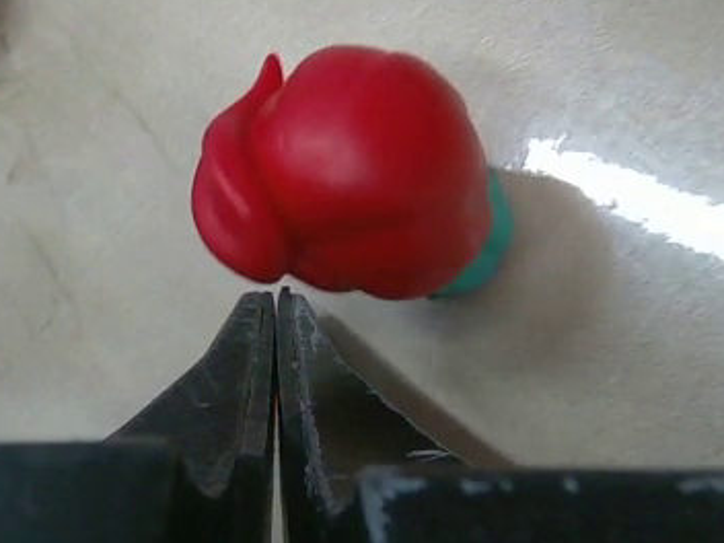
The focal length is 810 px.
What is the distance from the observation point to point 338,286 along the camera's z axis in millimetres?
107

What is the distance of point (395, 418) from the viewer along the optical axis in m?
0.09

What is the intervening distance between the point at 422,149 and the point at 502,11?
0.194ft

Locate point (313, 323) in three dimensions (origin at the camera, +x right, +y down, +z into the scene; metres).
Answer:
(-0.008, 0.008, 0.125)

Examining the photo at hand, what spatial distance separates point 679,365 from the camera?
4.63 inches

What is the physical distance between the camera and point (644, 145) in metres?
0.13

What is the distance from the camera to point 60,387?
186 mm

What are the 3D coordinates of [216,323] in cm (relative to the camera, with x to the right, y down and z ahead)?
(-3.0, 1.1, 16.4)

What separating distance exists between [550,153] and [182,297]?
82mm

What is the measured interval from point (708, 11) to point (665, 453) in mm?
65

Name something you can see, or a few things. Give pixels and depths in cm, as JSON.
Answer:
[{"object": "red toy", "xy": [348, 177], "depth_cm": 9.4}]

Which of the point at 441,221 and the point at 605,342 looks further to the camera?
the point at 605,342

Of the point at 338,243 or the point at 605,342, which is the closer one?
the point at 338,243

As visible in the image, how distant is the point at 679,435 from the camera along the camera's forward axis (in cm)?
11.6

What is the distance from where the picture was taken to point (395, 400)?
140mm

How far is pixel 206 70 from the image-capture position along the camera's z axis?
18.0 centimetres

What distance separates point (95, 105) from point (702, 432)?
0.16 metres

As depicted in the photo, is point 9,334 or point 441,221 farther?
point 9,334
